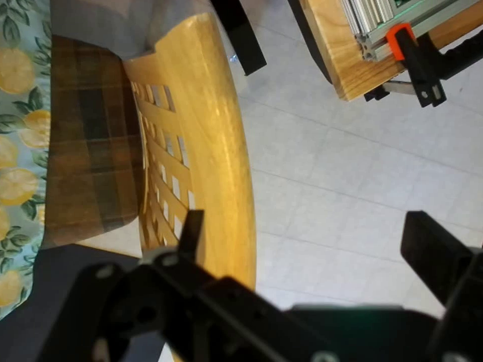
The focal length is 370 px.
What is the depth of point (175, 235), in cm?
50.6
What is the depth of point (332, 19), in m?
0.464
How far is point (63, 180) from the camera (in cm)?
77.1
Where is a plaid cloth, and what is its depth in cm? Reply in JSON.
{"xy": [96, 181], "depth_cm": 78.6}
